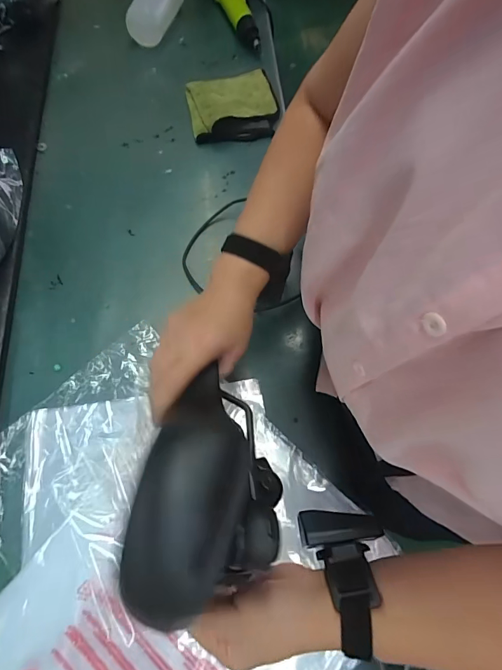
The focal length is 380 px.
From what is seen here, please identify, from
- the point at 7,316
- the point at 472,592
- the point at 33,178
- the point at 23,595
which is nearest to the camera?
the point at 472,592

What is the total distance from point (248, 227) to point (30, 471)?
0.394 meters

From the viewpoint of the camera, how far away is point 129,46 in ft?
2.322

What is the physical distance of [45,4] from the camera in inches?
25.38

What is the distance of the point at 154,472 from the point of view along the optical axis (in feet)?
0.832

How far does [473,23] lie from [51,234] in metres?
0.569

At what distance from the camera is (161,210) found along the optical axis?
0.586m

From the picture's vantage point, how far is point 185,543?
234 mm

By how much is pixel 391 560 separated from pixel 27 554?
384 millimetres

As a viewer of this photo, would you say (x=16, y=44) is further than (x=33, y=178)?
Yes

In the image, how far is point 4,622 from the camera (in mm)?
411

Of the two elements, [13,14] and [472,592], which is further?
[13,14]

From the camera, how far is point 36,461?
46.2cm

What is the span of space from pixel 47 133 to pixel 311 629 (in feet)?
2.493

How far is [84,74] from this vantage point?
2.269 feet

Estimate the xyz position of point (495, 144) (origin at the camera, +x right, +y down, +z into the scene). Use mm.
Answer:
(103, -83, 172)

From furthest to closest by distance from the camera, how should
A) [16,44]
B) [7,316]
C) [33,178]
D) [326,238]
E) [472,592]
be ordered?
1. [16,44]
2. [33,178]
3. [7,316]
4. [472,592]
5. [326,238]

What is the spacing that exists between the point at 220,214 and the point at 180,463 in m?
0.428

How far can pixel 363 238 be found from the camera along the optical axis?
24.9 cm

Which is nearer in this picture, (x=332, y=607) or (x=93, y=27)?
(x=332, y=607)

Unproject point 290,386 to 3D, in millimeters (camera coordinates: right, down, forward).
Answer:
(47, 66, 532)

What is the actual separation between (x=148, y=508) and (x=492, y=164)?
10.15 inches

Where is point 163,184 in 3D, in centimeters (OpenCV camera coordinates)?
(-14.9, -25.4, 60.5)
